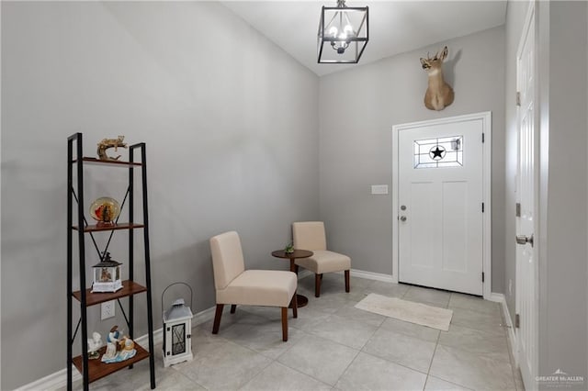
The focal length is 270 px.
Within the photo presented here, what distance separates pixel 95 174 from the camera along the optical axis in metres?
1.87

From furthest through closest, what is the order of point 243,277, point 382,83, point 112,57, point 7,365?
point 382,83, point 243,277, point 112,57, point 7,365

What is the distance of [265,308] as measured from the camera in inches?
114

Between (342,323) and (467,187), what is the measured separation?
85.9 inches

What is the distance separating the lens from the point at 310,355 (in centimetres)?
203

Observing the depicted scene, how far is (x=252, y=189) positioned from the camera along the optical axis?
3.14 metres

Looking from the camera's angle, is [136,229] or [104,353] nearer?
[104,353]

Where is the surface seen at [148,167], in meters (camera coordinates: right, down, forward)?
(-1.15, -0.22, 2.16)

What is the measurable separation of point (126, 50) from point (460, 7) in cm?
317

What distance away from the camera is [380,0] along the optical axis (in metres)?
2.66

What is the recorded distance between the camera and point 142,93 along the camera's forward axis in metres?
2.13

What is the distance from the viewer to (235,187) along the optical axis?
2920 millimetres

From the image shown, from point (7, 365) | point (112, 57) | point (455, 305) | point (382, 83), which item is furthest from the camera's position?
point (382, 83)

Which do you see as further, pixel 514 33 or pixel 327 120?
pixel 327 120

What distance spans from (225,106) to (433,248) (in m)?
3.02

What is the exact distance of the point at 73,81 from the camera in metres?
1.76

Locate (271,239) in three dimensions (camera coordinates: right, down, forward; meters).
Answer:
(-0.28, 0.55, 3.42)

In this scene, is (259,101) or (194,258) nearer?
(194,258)

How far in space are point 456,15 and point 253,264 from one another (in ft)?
11.5

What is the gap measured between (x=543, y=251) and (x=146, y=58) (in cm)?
272

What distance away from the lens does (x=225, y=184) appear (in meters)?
2.80

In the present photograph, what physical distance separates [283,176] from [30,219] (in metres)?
2.51

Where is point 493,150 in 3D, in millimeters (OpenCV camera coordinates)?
(2260, -504, 3078)
